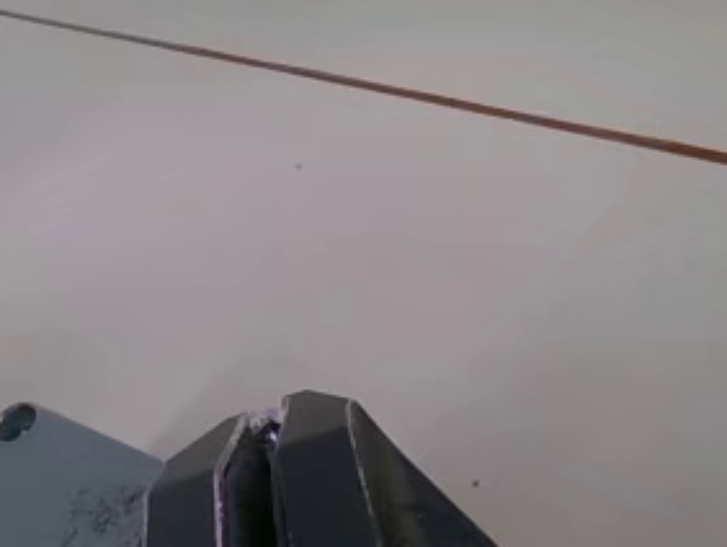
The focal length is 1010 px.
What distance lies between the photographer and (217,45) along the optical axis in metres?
0.336

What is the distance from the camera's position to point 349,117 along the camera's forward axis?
0.947 ft

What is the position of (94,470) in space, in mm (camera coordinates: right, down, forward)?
(-35, 26, 128)

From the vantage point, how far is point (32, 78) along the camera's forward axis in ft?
1.194

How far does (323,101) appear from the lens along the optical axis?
29.7 cm

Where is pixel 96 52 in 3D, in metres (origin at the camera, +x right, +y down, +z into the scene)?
(-0.095, -0.079, 0.363)

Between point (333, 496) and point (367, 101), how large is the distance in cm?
22.7

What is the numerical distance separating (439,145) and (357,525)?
0.209 metres

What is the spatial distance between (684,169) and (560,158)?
28mm

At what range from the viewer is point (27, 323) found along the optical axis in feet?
0.845

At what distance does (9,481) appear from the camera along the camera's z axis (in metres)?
0.129

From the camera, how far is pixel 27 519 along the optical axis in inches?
4.77

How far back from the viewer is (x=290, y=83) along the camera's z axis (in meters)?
0.307

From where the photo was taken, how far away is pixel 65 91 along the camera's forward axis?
348 millimetres

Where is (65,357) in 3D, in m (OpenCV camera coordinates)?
(-0.073, 0.020, 0.241)
